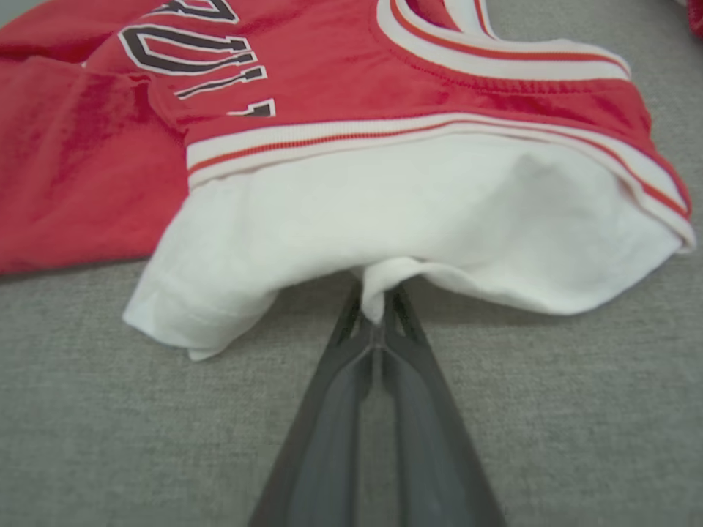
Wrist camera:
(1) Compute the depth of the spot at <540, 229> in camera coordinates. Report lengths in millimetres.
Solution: About 88 millimetres.
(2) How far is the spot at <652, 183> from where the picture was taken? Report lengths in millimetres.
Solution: About 91 millimetres.
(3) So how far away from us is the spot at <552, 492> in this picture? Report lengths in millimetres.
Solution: About 81 millimetres.
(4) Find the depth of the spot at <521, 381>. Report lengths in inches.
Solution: About 3.6 inches.
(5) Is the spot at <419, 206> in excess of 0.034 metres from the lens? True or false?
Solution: True.
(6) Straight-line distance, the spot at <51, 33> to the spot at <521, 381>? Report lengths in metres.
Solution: About 0.278 metres.
